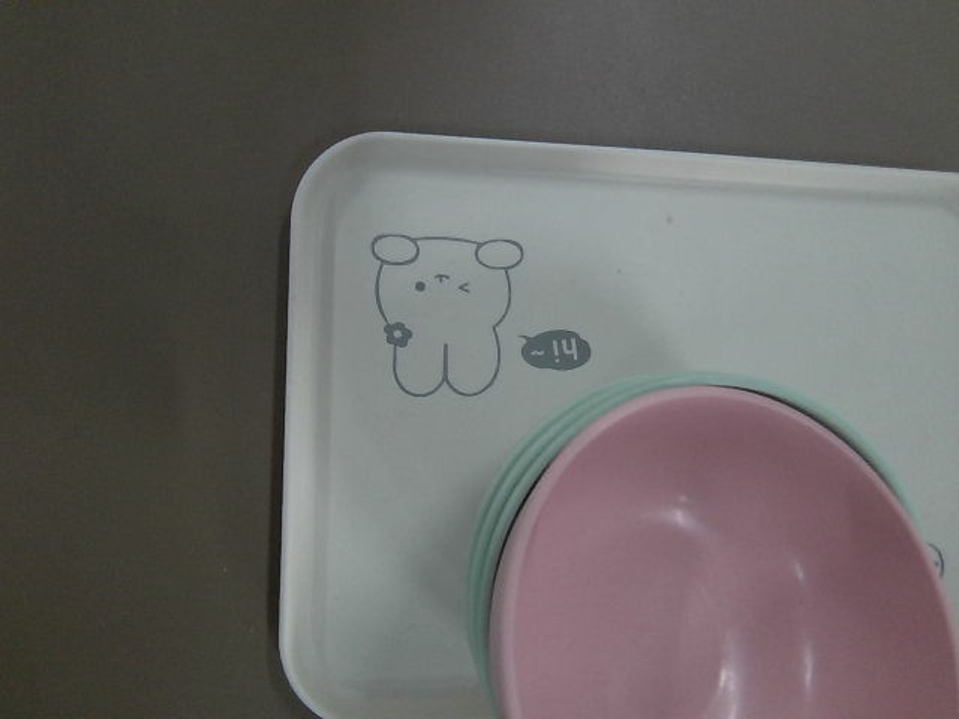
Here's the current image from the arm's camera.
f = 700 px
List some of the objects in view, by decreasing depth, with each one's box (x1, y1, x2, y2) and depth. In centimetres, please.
1. white tray: [280, 133, 959, 719], 27.2 cm
2. mint green bowl: [468, 373, 913, 691], 24.9 cm
3. pink bowl: [490, 386, 959, 719], 24.6 cm

